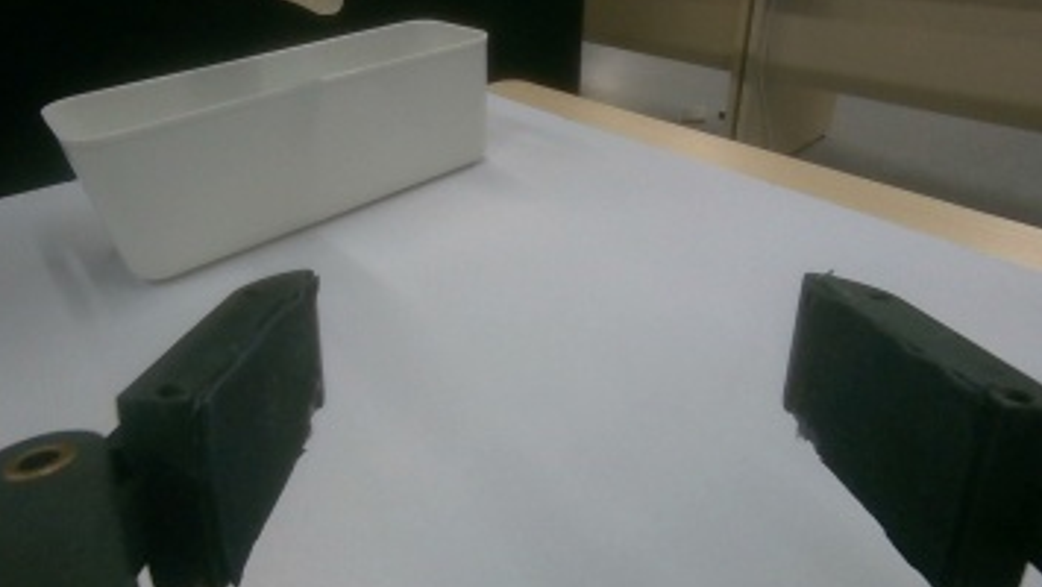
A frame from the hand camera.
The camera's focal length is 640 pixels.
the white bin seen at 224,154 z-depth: 36.8 centimetres.
